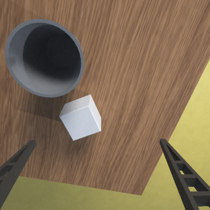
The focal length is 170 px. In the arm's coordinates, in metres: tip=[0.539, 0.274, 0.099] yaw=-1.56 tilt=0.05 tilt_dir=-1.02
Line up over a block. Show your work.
Block: pixel (81, 117)
Where the gripper would land: (99, 90)
Gap right in the picture ~ -0.024 m
Gap up in the picture ~ -0.022 m
Picture right, in the arm's axes = (cos(yaw), sin(yaw)) = (cos(-1.56), sin(-1.56)) = (0.011, -1.000)
Picture up, in the arm's axes = (-sin(yaw), cos(yaw)) = (1.000, 0.011)
Move = gap right * picture right + gap up * picture up = -0.024 * (0.011, -1.000) + (-0.022) * (1.000, 0.011) = (-0.022, 0.024) m
Goal = tip + move = (0.539, 0.274) + (-0.022, 0.024) = (0.517, 0.298) m
Distance to move = sqrt((-0.022)**2 + 0.024**2) = 0.033 m
Lined up before the move (within 0.02 m)? 0.033 >= 0.02, so no
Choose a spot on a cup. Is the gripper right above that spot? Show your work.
Cup: pixel (44, 58)
Where the gripper would land: (99, 90)
Gap right in the picture ~ -0.068 m
Gap up in the picture ~ 0.052 m
Picture right, in the arm's axes = (cos(yaw), sin(yaw)) = (cos(-1.56), sin(-1.56)) = (0.011, -1.000)
Picture up, in the arm's axes = (-sin(yaw), cos(yaw)) = (1.000, 0.011)
Move = gap right * picture right + gap up * picture up = -0.068 * (0.011, -1.000) + 0.052 * (1.000, 0.011) = (0.051, 0.069) m
Goal = tip + move = (0.539, 0.274) + (0.051, 0.069) = (0.590, 0.343) m
Distance to move = sqrt(0.051**2 + 0.069**2) = 0.086 m
Lined up (within 0.02 m)? 0.086 >= 0.02, so no
